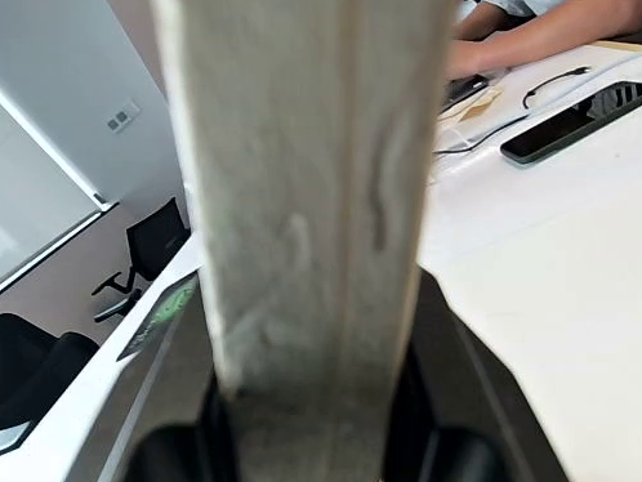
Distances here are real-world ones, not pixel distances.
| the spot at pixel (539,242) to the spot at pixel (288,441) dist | 37.3 centimeters |
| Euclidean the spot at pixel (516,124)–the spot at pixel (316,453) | 64.4 centimeters |
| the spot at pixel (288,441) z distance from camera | 6.1 centimeters |
